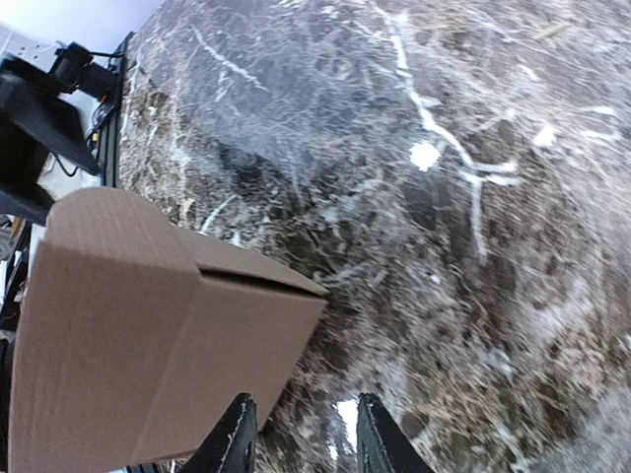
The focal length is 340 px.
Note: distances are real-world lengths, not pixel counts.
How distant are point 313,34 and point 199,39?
8.38 inches

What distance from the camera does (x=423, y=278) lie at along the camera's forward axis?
171mm

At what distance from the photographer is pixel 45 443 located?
7.5 centimetres

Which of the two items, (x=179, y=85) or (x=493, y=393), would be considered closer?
(x=493, y=393)

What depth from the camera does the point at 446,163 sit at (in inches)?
7.01

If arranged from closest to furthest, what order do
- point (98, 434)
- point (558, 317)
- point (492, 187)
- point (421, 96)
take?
point (98, 434) < point (558, 317) < point (492, 187) < point (421, 96)

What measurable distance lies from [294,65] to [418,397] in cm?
26.6

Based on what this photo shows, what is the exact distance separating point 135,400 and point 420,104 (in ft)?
0.713

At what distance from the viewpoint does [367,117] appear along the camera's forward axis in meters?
0.214

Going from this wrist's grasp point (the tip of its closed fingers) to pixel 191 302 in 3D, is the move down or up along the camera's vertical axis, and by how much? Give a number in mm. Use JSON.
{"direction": "up", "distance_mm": 29}

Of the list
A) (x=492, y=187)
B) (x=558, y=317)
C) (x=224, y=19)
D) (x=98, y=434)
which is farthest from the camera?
(x=224, y=19)

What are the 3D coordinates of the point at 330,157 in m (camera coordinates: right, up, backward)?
(0.016, 0.054, -0.222)

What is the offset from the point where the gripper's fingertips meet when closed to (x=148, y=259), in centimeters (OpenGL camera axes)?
(-4.9, 4.5, -0.3)

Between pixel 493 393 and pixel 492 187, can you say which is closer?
pixel 493 393

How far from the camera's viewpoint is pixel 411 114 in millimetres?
196

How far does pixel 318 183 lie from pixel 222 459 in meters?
0.185

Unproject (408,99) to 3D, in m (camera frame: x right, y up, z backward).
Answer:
(0.066, 0.090, -0.200)

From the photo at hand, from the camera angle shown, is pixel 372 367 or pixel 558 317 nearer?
pixel 558 317

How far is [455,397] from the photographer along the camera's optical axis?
0.146 m

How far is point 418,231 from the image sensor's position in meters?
0.179

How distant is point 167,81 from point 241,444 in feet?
1.508

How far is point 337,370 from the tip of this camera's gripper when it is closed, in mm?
96

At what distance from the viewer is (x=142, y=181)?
362mm

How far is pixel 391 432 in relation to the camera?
0.229 ft

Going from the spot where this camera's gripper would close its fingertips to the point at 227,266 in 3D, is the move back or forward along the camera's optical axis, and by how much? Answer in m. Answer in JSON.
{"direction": "forward", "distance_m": 0.040}

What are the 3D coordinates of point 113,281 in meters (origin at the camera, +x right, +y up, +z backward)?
(-0.056, -0.013, -0.087)

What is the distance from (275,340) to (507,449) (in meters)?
0.134
